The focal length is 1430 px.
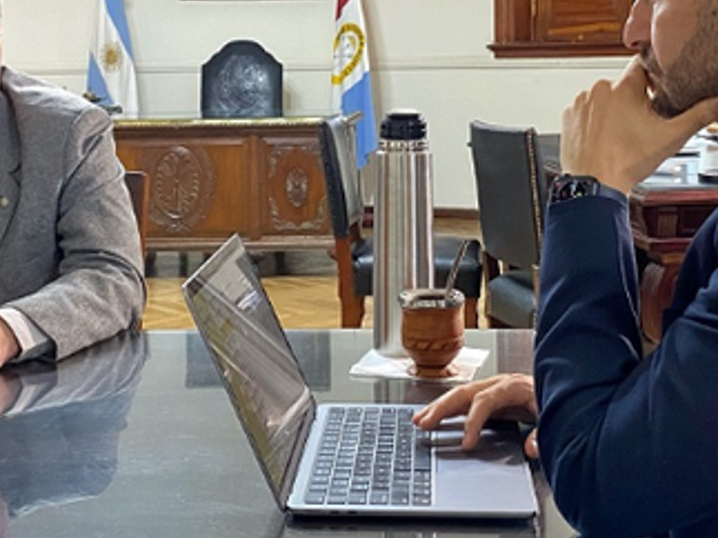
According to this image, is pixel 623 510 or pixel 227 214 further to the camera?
pixel 227 214

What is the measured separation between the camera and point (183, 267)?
7260mm

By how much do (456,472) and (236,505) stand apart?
0.68 ft

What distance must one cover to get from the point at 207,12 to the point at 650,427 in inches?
291

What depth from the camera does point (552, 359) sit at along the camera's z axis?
117cm

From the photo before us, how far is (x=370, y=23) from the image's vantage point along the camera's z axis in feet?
27.0

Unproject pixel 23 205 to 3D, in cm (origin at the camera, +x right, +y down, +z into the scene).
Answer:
(-49, -9, 209)

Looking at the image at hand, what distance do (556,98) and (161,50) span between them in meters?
2.29

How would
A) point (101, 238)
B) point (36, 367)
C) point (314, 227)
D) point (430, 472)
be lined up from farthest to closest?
point (314, 227)
point (101, 238)
point (36, 367)
point (430, 472)

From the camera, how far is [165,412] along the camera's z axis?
1.45 m

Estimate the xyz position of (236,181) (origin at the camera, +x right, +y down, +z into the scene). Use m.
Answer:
(-0.58, -0.42, 6.79)

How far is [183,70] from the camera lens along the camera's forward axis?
8.23 m

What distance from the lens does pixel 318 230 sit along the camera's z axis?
6804 millimetres

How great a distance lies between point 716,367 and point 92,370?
2.80 ft

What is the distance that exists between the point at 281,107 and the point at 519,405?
20.1 ft

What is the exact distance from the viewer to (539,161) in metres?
3.64

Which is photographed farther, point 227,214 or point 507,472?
point 227,214

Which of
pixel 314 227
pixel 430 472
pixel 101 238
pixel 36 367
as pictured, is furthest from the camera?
pixel 314 227

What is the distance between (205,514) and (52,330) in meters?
0.66

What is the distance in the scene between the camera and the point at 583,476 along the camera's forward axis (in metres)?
1.08

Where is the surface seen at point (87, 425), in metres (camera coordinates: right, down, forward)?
(-0.27, 0.15, 1.40)

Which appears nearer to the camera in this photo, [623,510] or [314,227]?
[623,510]

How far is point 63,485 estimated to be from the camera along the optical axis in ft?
3.92
